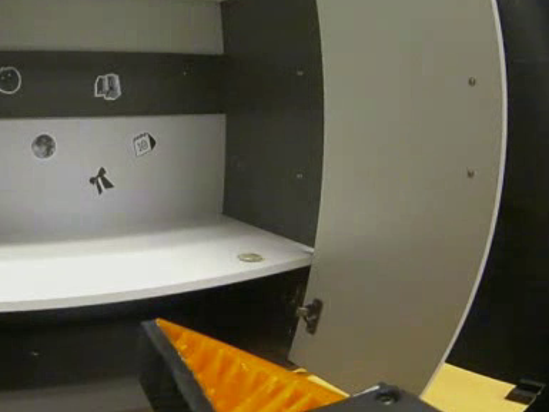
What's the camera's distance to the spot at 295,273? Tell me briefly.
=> In this image, the depth of the spot at 295,273 is roughly 69.5 centimetres.
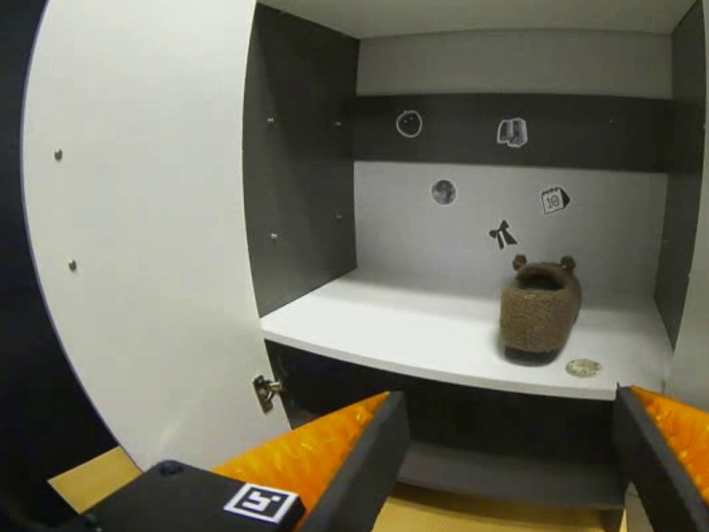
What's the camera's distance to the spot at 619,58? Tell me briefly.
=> In this image, the depth of the spot at 619,58 is roughly 44.9 centimetres.
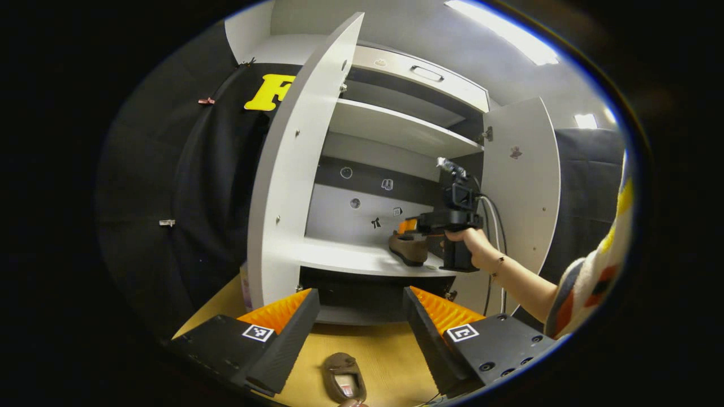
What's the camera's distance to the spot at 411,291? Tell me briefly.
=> In this image, the depth of the spot at 411,291 is roughly 13.1 centimetres.
